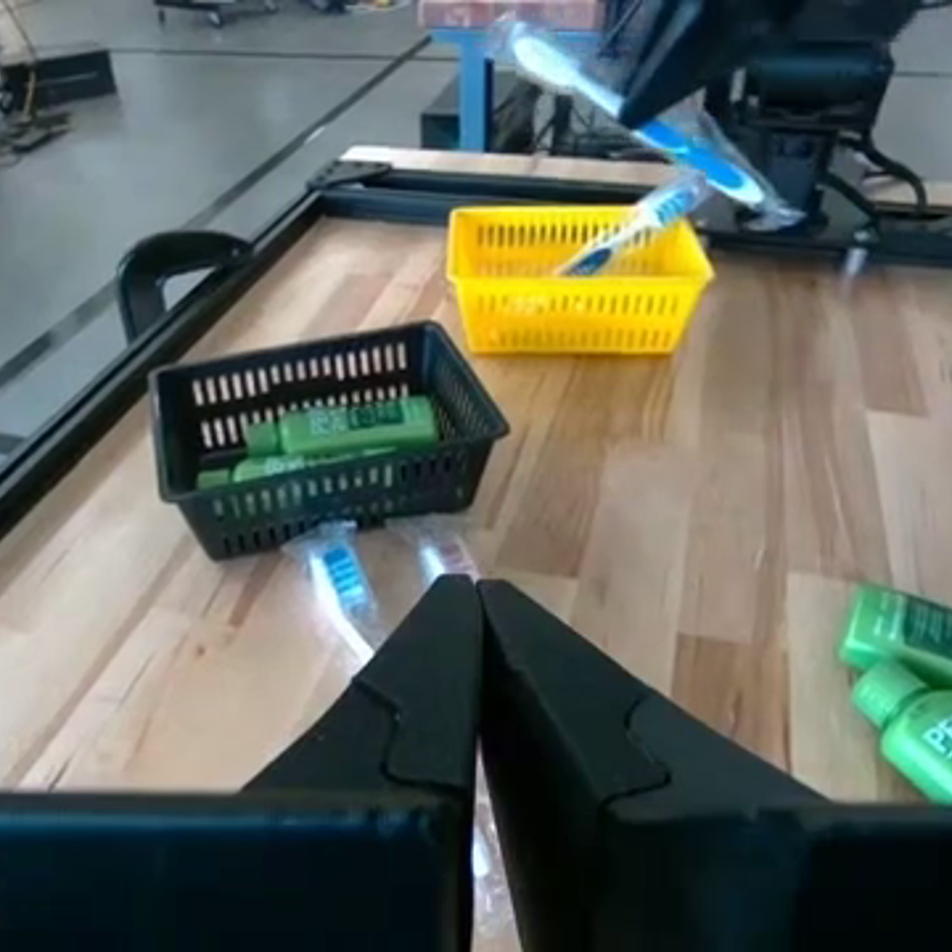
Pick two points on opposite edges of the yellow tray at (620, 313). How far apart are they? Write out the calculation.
Actual span: about 14.5 cm
Opposite edges: (453, 280), (707, 280)
Apparent span = 707 - 453 = 254 px
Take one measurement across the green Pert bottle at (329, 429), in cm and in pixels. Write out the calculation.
Actual span: about 9.9 cm
Opposite edges: (245, 437), (435, 419)
Apparent span = sqrt((435 - 245)^2 + (437 - 419)^2) = 191 px
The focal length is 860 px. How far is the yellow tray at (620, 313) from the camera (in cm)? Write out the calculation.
Depth = focal length * actual span / apparent span = 860 * 14.5 / 254 = 49.1 cm
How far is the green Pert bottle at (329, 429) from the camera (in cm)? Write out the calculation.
Depth = focal length * actual span / apparent span = 860 * 9.9 / 191 = 44.6 cm
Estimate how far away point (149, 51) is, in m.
5.231
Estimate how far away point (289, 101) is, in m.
4.425
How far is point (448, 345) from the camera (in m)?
0.444
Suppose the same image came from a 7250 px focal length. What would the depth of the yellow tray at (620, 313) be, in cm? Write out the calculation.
Depth = focal length * actual span / apparent span = 7250 * 14.5 / 254 = 413.9 cm
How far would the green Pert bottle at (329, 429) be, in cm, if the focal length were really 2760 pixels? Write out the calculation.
Depth = focal length * actual span / apparent span = 2760 * 9.9 / 191 = 143.1 cm
